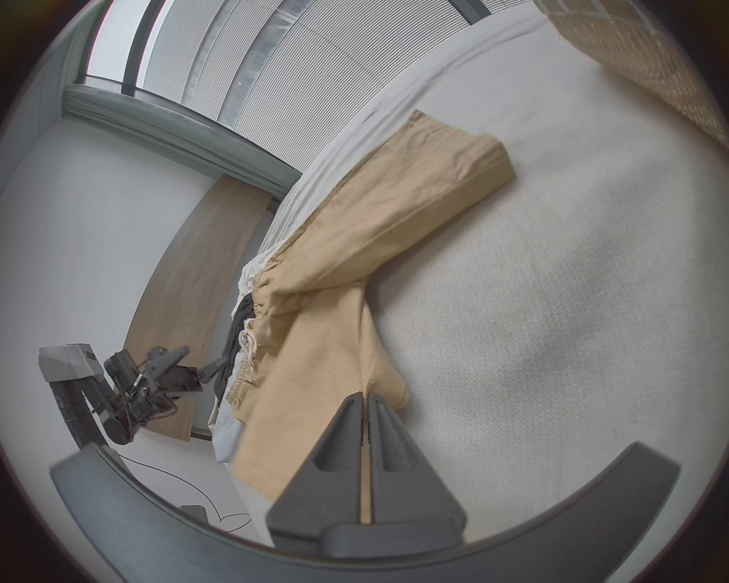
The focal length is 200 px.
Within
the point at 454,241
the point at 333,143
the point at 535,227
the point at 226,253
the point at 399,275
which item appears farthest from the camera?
the point at 226,253

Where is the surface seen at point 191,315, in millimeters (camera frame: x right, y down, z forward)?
(-803, 105, 736)

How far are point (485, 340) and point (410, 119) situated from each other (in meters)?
0.299

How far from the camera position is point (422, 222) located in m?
0.122

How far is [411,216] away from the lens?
120mm

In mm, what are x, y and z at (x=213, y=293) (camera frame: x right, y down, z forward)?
(-744, 5, 834)

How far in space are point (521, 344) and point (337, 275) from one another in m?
0.119

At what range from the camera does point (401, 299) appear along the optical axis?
13.7 centimetres

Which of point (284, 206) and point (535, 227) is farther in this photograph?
point (284, 206)

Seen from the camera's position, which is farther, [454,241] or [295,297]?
[295,297]

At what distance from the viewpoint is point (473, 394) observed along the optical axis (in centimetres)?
7.9

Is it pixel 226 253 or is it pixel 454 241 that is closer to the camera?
pixel 454 241

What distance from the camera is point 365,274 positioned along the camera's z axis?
142mm

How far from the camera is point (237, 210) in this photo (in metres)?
1.041

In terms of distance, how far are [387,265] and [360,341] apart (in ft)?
0.234

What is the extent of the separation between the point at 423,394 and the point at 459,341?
0.035 meters

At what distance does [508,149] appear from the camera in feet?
0.322

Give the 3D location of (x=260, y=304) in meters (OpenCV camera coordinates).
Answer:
(-0.197, 0.022, 0.350)

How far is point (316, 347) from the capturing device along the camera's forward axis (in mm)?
152

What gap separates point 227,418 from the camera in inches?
13.63

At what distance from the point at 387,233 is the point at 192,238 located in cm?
118.9

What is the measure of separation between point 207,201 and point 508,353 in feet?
4.706

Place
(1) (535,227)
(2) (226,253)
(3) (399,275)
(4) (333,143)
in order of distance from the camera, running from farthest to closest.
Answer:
(2) (226,253)
(4) (333,143)
(3) (399,275)
(1) (535,227)
